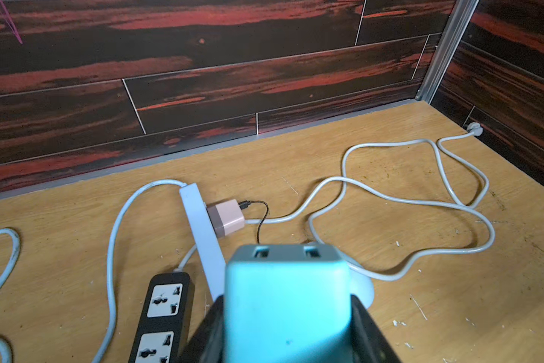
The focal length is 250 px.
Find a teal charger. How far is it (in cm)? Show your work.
Position in the image: (287, 296)
Edges: (224, 315), (350, 315)
Size in pixels = 350 - 224 = 126 px
Actual size ≈ 3.5 cm
Depth = focal length × actual size / size in pixels = 250 × 3.5 / 126 = 6.9 cm
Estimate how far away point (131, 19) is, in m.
0.351
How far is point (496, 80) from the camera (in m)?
0.558
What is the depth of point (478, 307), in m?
0.336
